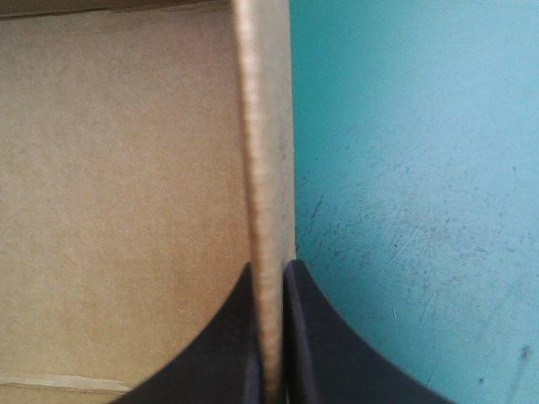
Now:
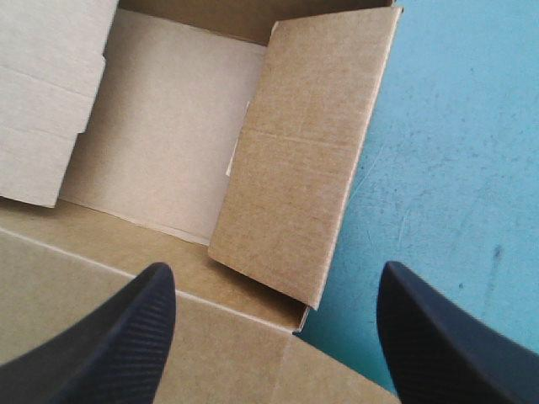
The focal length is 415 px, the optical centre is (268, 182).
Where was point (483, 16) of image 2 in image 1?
[530, 120]
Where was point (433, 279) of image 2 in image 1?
[453, 368]
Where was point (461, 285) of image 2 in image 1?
[481, 380]
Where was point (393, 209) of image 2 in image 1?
[421, 290]
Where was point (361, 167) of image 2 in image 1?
[394, 245]
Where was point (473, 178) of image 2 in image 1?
[506, 273]
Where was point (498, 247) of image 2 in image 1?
[527, 348]
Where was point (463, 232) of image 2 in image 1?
[490, 325]
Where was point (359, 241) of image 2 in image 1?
[383, 316]
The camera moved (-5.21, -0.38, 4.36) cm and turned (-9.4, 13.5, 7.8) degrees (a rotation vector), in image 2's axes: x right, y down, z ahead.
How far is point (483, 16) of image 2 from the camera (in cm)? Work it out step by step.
In image 1: (530, 120)
Lens distortion: small
Without the rotation = (530, 120) rotated by (9.4, -13.5, -7.8) degrees = (403, 32)
Parallax in x = 403 - 483 = -80 px
Pixels from centre = 403 - 268 = 135 px
Depth = (focal length * move right - pixels from centre * move ahead) / parallax = (415 * (-5.21) - 135 * 4.36) / (-80) = (-2162.15 - 588.6) / (-80) = -2750.75 / (-80) = 34.4 cm
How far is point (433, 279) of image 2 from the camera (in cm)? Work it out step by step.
In image 1: (453, 368)
Lens distortion: small
Without the rotation = (453, 368) rotated by (9.4, -13.5, -7.8) degrees = (355, 264)
Parallax in x = 355 - 433 = -78 px
Pixels from centre = 355 - 268 = 87 px
Depth = (focal length * move right - pixels from centre * move ahead) / parallax = (415 * (-5.21) - 87 * 4.36) / (-78) = (-2162.15 - 379.32) / (-78) = -2541.47 / (-78) = 32.6 cm
